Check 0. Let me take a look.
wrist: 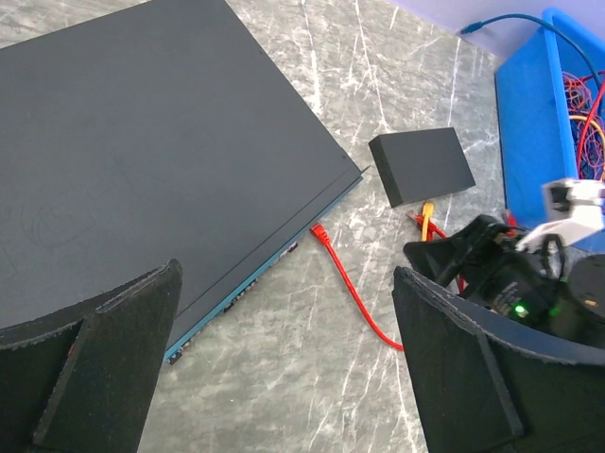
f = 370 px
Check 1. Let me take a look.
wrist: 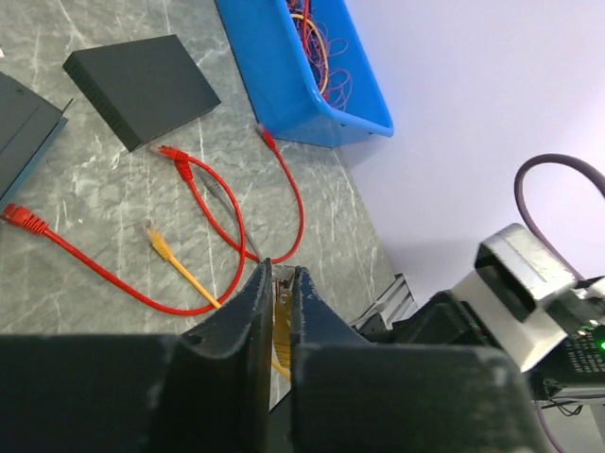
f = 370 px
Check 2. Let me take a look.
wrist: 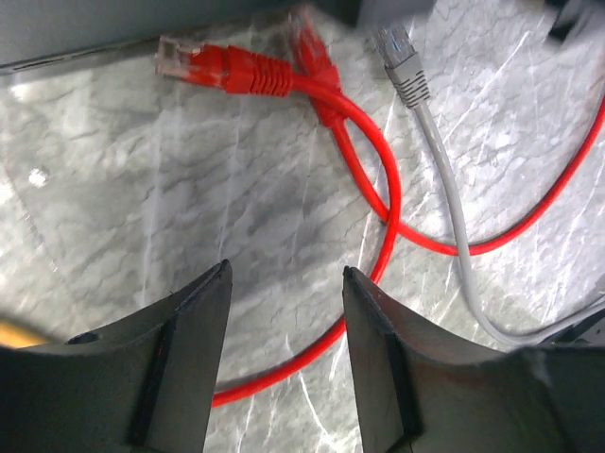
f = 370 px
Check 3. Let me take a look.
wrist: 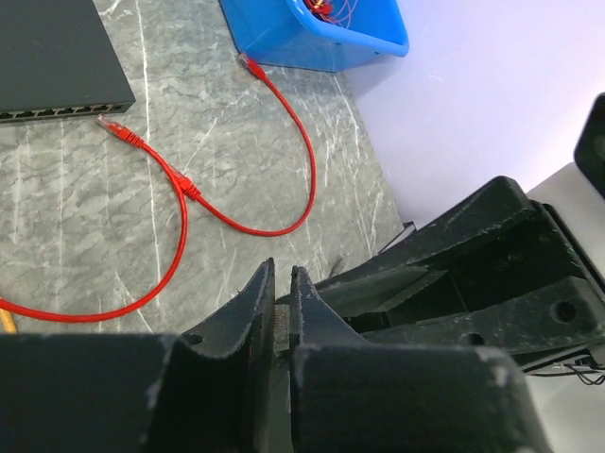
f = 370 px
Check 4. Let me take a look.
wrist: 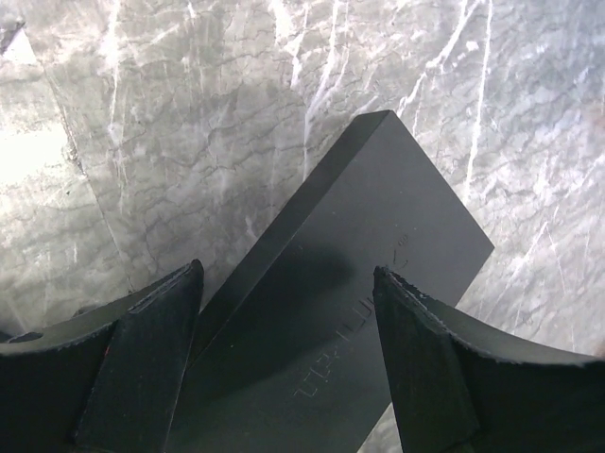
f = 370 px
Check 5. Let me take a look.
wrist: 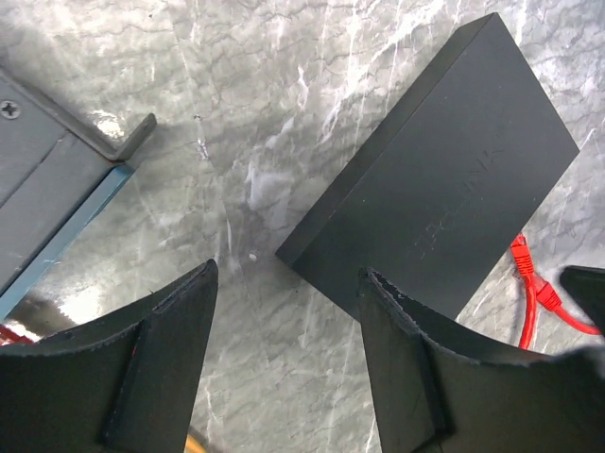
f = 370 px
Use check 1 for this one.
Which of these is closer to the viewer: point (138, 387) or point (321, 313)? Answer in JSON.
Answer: {"estimate": "point (138, 387)"}
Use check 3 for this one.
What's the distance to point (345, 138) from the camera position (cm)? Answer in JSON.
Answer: {"estimate_cm": 63.1}
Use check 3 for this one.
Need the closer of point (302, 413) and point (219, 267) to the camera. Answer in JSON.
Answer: {"estimate": "point (302, 413)"}
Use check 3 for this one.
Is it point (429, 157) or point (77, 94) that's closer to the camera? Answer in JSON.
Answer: {"estimate": "point (77, 94)"}
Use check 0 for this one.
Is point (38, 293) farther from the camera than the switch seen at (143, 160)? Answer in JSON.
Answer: {"estimate": false}
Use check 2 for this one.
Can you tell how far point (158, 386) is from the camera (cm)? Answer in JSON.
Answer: {"estimate_cm": 7.6}
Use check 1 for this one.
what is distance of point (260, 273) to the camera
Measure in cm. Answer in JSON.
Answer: {"estimate_cm": 13.4}
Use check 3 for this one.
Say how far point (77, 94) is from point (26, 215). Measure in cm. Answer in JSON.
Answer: {"estimate_cm": 10.4}
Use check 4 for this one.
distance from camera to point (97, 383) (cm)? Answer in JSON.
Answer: {"estimate_cm": 7.5}
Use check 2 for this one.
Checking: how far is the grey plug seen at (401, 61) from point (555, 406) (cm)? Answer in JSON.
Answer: {"estimate_cm": 15.6}
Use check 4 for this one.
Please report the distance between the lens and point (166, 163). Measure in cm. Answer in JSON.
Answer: {"estimate_cm": 14.1}
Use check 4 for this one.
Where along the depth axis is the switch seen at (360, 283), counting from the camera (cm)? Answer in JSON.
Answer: {"estimate_cm": 15.8}
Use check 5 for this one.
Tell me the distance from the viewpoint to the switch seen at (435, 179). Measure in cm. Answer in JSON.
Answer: {"estimate_cm": 18.2}
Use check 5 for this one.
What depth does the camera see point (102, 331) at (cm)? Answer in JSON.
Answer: {"estimate_cm": 8.0}
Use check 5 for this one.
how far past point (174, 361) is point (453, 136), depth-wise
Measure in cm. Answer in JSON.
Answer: {"estimate_cm": 7.9}
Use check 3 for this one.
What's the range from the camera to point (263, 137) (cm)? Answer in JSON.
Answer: {"estimate_cm": 48.3}
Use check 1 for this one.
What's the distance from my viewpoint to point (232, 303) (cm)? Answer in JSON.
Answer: {"estimate_cm": 10.1}
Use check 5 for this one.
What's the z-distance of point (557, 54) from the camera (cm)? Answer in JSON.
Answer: {"estimate_cm": 22.8}
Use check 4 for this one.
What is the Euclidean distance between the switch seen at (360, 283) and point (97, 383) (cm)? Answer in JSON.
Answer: {"estimate_cm": 10.7}
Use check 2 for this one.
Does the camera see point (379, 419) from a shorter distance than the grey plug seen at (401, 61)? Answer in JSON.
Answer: {"estimate": true}
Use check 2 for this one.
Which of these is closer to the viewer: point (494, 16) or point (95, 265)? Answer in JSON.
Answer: {"estimate": "point (95, 265)"}
